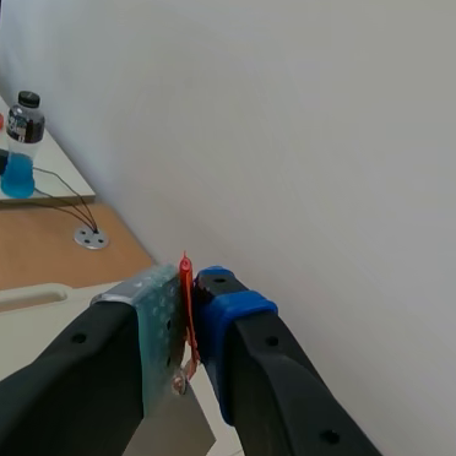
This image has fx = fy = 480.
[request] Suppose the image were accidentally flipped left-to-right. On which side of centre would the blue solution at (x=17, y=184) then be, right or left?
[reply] right
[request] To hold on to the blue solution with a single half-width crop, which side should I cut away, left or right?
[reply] right
